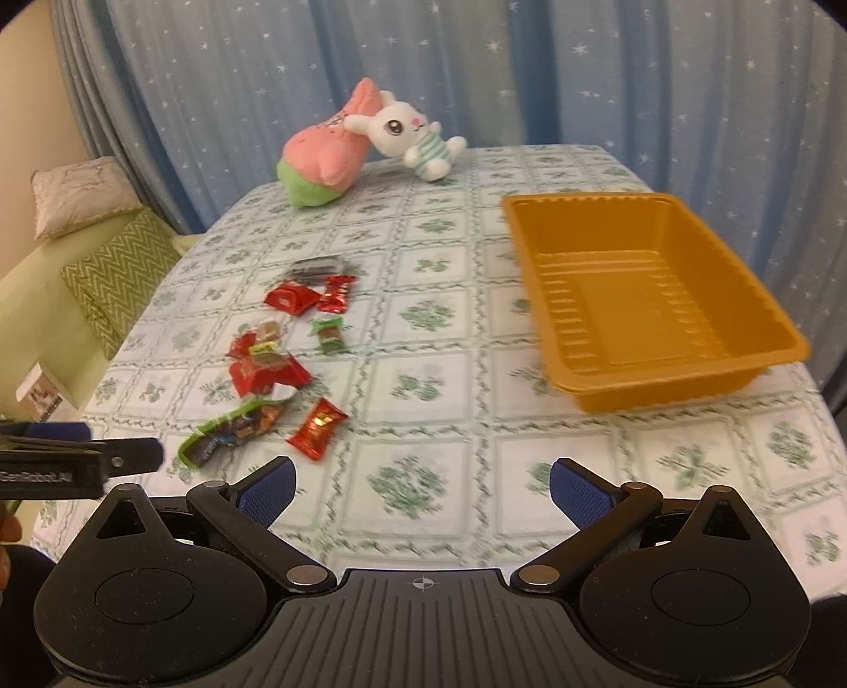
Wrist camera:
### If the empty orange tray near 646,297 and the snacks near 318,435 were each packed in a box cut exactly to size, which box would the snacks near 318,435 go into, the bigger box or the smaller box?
the smaller box

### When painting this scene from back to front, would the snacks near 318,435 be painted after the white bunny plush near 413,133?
yes

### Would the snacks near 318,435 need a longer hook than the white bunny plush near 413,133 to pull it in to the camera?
no

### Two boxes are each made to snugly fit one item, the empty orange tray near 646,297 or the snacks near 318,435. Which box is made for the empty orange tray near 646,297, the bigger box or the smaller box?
the bigger box

